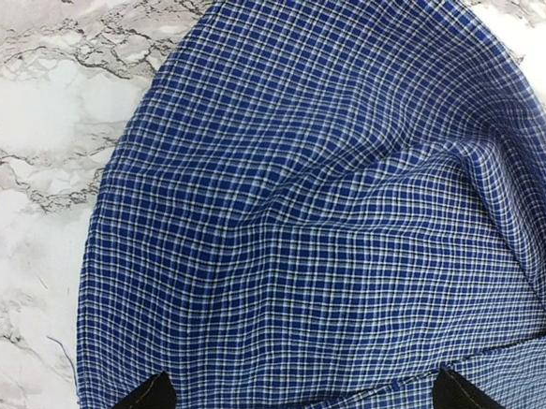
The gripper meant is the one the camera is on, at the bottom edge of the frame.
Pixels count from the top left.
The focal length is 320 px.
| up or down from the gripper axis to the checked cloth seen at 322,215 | Up. |
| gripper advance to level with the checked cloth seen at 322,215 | 2.9 in. |
